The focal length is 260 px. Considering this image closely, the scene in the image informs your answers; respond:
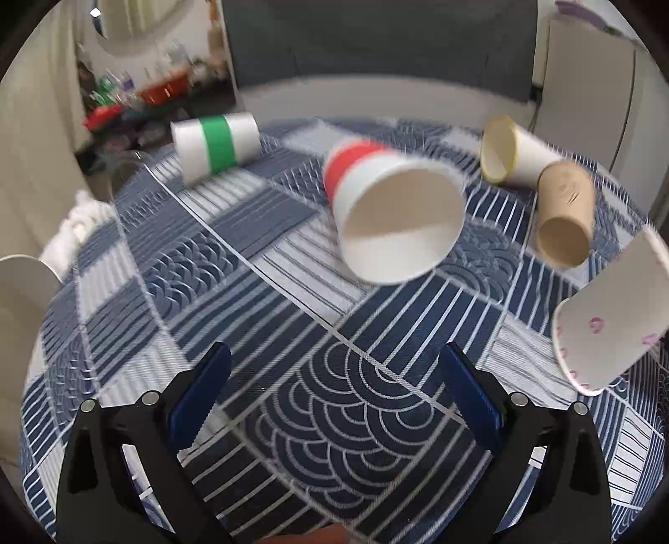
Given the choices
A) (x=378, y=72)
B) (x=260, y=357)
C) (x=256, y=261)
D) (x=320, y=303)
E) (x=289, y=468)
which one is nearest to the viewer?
(x=289, y=468)

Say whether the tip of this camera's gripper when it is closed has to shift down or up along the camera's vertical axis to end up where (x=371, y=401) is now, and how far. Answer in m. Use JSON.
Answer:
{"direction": "down", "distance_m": 0.026}

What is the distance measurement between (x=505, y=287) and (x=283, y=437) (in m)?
0.161

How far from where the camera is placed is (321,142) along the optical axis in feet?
0.955

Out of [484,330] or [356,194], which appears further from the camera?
[484,330]

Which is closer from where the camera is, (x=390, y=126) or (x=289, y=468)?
(x=289, y=468)

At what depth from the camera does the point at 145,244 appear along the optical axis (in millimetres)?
190

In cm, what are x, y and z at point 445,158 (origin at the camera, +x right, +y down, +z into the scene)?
(13.1, -13.4, 26.2)

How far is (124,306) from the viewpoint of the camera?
5.82 inches

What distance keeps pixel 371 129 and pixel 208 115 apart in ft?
1.954

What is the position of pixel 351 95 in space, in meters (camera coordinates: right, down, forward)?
(0.061, -0.630, 0.762)

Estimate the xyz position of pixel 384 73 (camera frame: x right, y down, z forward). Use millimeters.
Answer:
(177, -690, 684)

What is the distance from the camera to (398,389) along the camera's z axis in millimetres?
113

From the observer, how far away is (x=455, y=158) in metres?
0.263

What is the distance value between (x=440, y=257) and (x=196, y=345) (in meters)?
0.155

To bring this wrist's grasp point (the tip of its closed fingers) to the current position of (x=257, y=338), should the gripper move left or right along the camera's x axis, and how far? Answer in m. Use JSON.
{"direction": "left", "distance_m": 0.041}

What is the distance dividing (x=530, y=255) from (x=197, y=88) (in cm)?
87.5

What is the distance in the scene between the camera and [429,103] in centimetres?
75.9

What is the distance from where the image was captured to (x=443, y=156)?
26.5 cm

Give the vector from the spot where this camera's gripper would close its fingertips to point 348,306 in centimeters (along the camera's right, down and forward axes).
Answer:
(0.8, -1.6, 1.4)

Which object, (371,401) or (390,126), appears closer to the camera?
(371,401)

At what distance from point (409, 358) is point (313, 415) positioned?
5.6cm

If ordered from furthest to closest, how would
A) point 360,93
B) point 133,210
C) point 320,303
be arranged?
point 360,93 > point 133,210 > point 320,303

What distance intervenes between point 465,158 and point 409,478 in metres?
0.322

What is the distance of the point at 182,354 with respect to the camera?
0.126m

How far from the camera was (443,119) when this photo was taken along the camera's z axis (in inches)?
31.48

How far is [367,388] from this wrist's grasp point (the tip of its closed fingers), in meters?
0.031
